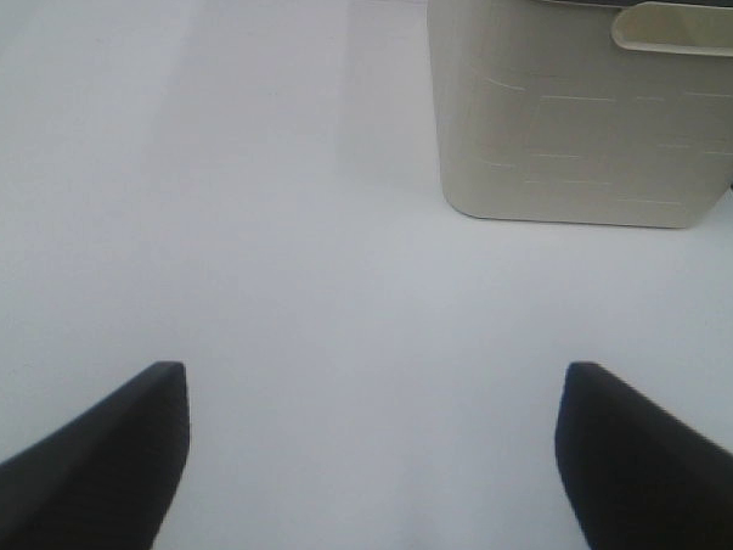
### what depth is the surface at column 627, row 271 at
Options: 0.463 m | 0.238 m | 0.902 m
0.463 m

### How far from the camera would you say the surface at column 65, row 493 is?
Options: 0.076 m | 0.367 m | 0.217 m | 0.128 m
0.076 m

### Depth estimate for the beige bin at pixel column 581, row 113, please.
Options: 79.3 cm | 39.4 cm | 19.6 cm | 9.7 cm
39.4 cm

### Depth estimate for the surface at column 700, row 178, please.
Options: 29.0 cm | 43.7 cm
43.7 cm

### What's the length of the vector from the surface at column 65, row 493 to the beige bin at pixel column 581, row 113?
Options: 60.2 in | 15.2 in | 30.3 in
15.2 in

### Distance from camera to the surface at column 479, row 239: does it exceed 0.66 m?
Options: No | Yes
No

